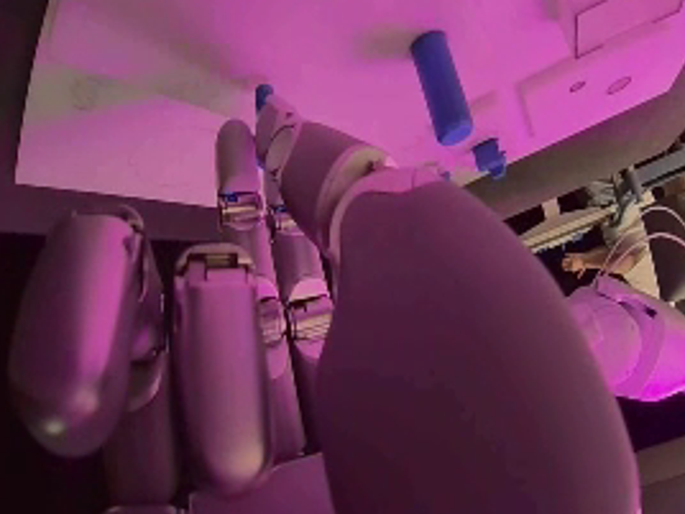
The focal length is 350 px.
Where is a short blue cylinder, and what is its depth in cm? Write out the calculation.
Position in the image: (435, 67)
Opposite edges: (425, 33), (458, 141)
Apparent size = sqrt((458 - 425)^2 + (141 - 33)^2) = 113 px
Physical size ≈ 4.2 cm
Depth = focal length * physical size / apparent size = 350 * 4.2 / 113 = 13.0 cm
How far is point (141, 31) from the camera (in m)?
0.102
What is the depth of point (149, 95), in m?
0.134
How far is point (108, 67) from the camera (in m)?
0.109
